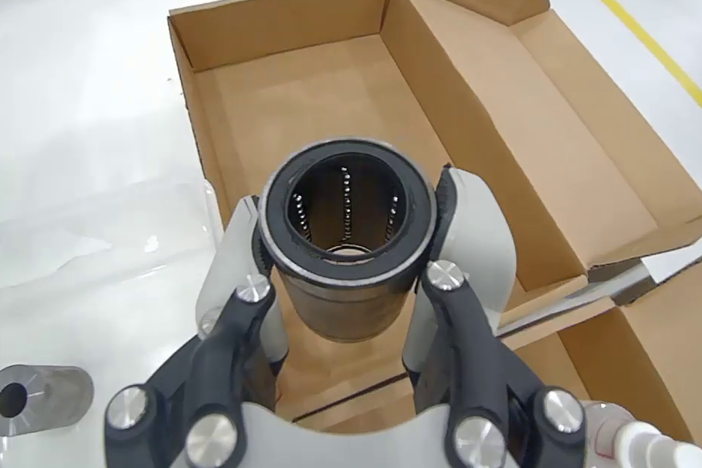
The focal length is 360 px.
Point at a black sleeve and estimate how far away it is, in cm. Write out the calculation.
Pixel: (345, 272)
Edge pixels: (278, 270), (435, 200)
Size in the image = √((435 - 278)² + (270 - 200)²) = 172 px
Physical size ≈ 5.1 cm
Distance = focal length × physical size / size in the image = 360 × 5.1 / 172 = 10.7 cm
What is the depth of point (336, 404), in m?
0.186
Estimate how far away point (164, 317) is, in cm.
25.4
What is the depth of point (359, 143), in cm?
12.1
